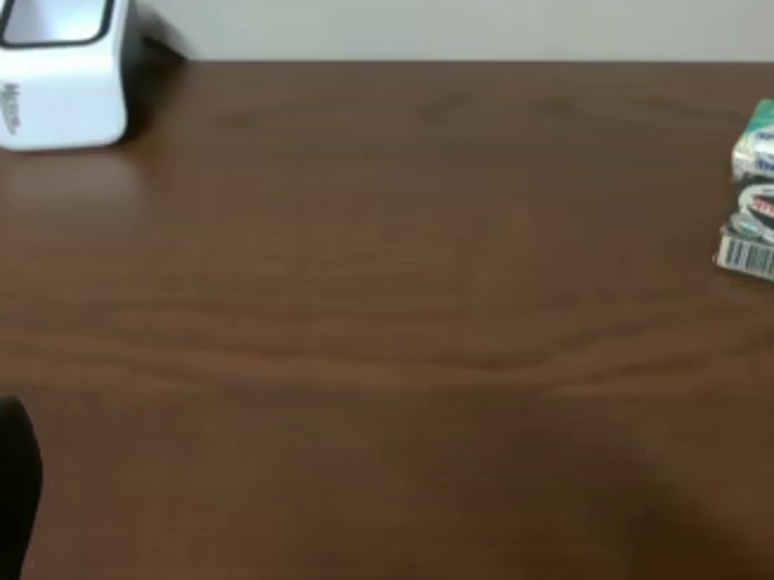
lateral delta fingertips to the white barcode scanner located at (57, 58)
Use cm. Left: 21.7 cm.
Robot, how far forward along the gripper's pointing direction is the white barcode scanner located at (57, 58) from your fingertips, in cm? 37.7 cm.
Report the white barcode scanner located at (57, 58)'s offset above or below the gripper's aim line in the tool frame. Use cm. Down: 5.5 cm.
